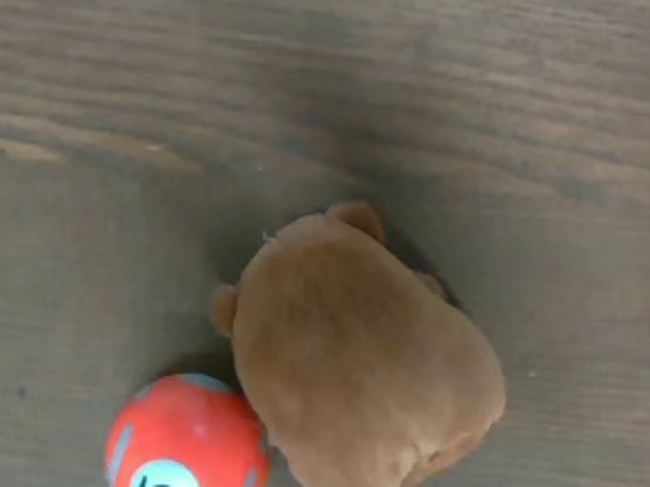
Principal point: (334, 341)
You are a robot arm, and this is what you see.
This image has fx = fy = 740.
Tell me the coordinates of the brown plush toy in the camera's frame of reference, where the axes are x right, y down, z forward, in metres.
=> (0.010, 0.009, 0.226)
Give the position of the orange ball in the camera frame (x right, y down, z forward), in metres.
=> (-0.050, 0.036, 0.246)
